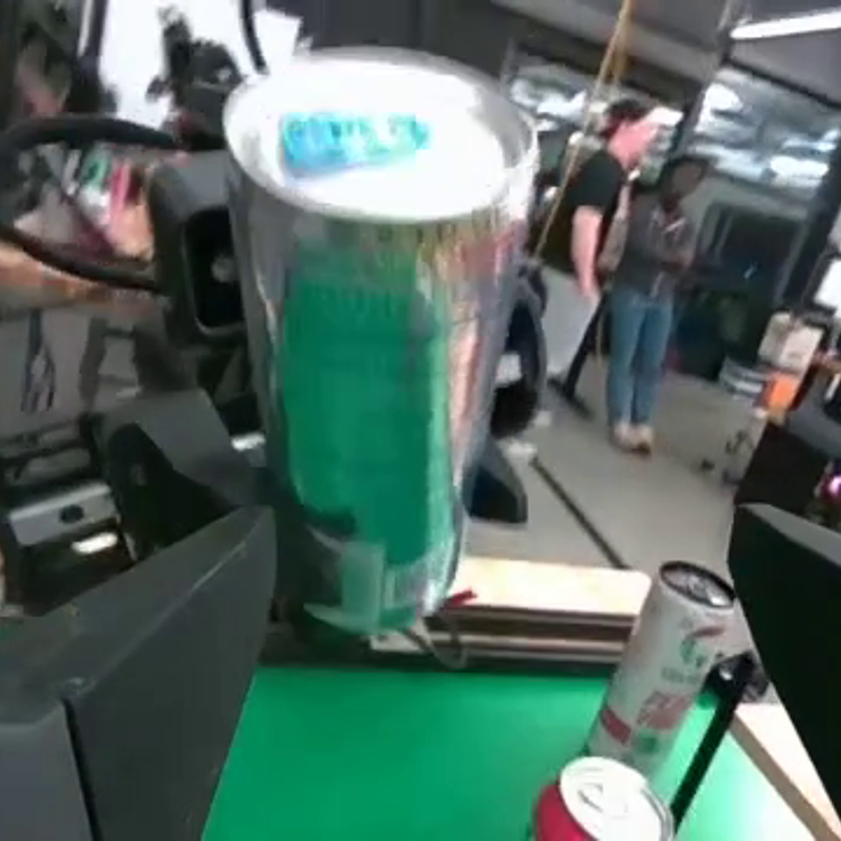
the silver can at pixel (384, 141) est. width = 5.0 centimetres
length of the silver can at pixel (384, 141) = 12.5 centimetres
sensor-to-silver can at pixel (384, 141) distance = 13.0 centimetres
est. distance the red can at pixel (601, 804) to the silver can at pixel (384, 141) = 32.0 centimetres
